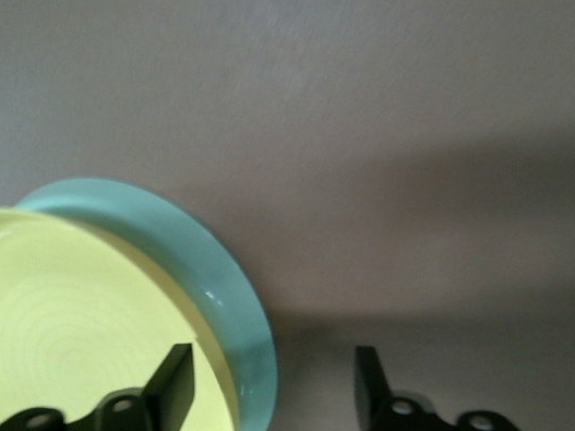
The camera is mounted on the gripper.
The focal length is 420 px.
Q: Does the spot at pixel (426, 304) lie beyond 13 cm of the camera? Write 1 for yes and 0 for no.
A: 1
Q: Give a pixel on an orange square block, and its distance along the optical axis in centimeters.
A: not in view
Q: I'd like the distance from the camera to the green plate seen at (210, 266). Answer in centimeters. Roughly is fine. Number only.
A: 19
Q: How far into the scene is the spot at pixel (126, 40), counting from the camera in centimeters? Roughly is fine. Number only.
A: 18
